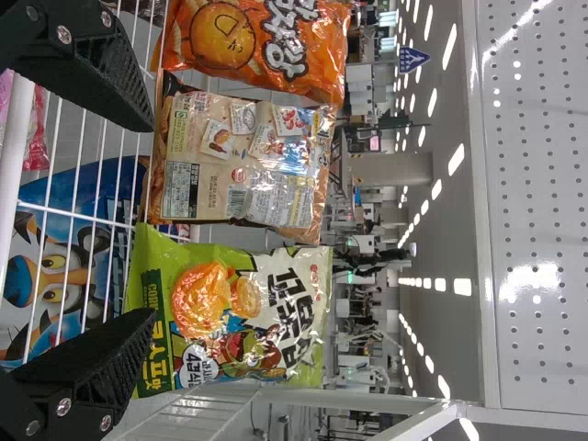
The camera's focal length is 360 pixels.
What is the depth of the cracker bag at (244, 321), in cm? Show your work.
True size ≈ 22.1 cm
Edges: (125, 309), (325, 330)
Apparent size = √((325 - 125)² + (330 - 309)²) = 201 px
Distance from the camera = focal length · true size / apparent size = 360 · 22.1 / 201 = 39.6 cm
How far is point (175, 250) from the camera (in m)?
0.35
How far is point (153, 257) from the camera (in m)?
0.34
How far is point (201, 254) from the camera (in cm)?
36.8
